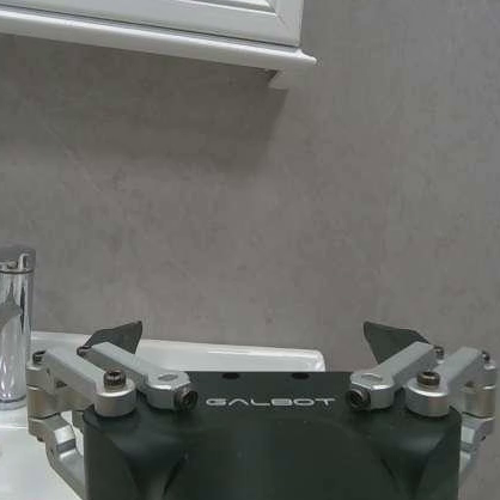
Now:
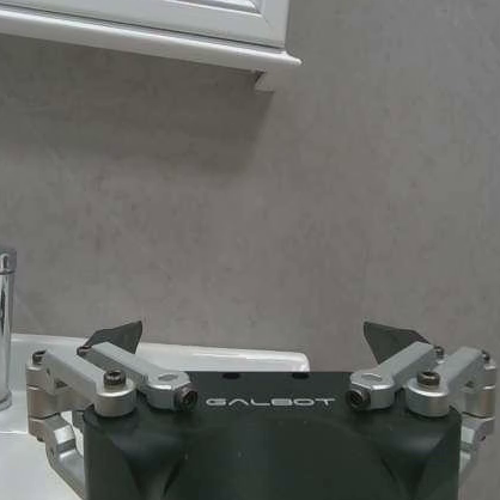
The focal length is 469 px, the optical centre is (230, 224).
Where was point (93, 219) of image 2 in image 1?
[110, 218]
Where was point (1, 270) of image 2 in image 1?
[21, 270]
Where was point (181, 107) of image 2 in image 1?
[195, 106]
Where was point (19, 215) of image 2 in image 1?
[37, 215]
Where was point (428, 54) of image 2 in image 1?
[443, 50]
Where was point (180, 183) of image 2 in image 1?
[194, 182]
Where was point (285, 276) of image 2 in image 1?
[300, 274]
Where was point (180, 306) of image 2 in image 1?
[195, 304]
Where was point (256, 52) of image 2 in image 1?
[271, 50]
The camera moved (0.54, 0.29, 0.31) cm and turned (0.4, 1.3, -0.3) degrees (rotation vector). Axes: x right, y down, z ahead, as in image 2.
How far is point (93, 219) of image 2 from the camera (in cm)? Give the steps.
In image 1: (110, 218)
Lens distortion: small
Without the rotation = (110, 218) rotated by (-0.4, -1.3, 0.3) degrees = (99, 221)
Shift in x = 99 - 93 = 6 px, too small to triangulate
Depth by eye ≈ 62.7 cm
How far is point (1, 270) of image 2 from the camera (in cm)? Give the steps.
In image 1: (21, 270)
Lens distortion: small
Without the rotation = (21, 270) rotated by (-0.4, -1.3, 0.3) degrees = (8, 273)
Shift in x = 8 - 1 = 7 px, too small to triangulate
Depth by eye ≈ 52.6 cm
